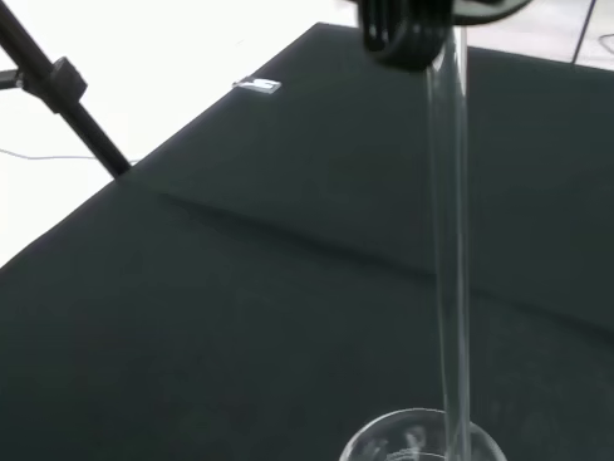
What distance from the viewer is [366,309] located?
0.51 meters

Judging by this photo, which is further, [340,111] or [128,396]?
[340,111]

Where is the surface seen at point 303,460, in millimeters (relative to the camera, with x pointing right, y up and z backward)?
(-2, -127, -427)

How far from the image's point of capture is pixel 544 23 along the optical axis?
99.39 inches

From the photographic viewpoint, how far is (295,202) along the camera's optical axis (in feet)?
2.00

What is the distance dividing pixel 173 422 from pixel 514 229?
0.28 metres

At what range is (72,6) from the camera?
291.4 centimetres

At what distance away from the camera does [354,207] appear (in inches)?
23.48

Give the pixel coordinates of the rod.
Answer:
(451, 276)

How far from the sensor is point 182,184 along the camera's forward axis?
25.29 inches

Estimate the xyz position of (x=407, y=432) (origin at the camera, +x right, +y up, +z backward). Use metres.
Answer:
(0.044, -0.088, -0.335)

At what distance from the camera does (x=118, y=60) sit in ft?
8.32

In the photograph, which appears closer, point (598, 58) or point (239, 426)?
point (239, 426)

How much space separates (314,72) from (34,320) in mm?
382

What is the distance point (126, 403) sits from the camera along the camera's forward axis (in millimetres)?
468

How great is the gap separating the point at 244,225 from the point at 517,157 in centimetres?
23.3

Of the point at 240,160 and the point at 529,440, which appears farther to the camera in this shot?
the point at 240,160

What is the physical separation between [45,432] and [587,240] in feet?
1.24
